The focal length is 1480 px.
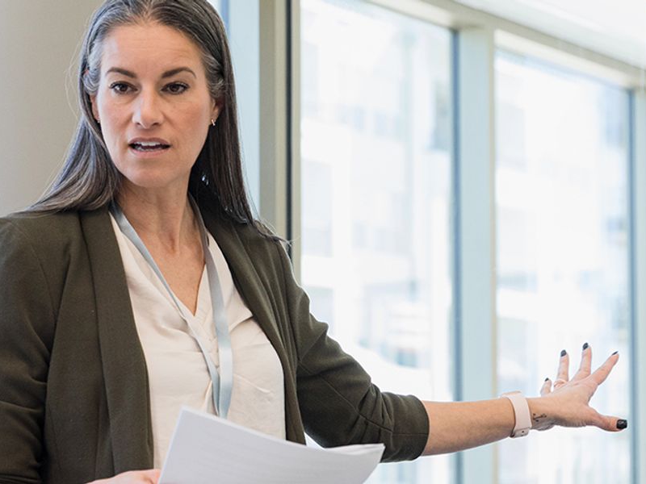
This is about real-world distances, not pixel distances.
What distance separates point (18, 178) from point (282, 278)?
2.55 ft

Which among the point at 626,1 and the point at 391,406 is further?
the point at 626,1

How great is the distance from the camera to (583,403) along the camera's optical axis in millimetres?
2185

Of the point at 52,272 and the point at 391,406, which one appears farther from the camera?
the point at 391,406

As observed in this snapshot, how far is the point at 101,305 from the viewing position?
1694 mm

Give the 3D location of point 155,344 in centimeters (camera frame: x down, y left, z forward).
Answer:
(12, 20, 174)

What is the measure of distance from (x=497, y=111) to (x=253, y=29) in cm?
64

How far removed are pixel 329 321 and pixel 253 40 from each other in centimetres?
71

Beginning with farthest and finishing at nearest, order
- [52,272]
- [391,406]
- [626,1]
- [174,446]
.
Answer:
[626,1] → [391,406] → [52,272] → [174,446]

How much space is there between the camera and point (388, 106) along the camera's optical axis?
12.1 ft

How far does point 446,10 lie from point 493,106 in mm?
272

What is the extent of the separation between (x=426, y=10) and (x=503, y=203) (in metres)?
0.52

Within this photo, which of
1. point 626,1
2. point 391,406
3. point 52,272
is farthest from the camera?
point 626,1

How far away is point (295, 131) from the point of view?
138 inches

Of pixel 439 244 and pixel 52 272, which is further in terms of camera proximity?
pixel 439 244

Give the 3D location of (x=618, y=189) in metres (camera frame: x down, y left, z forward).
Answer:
(-0.12, -0.68, 3.43)

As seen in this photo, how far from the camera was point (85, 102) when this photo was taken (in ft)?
6.05

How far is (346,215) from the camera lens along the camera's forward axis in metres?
3.64

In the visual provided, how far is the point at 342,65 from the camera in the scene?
364cm

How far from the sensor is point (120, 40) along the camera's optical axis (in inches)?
70.8

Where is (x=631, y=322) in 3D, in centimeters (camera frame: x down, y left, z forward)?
(18, -70, 340)

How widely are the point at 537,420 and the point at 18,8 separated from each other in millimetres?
1179

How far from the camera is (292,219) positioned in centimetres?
348
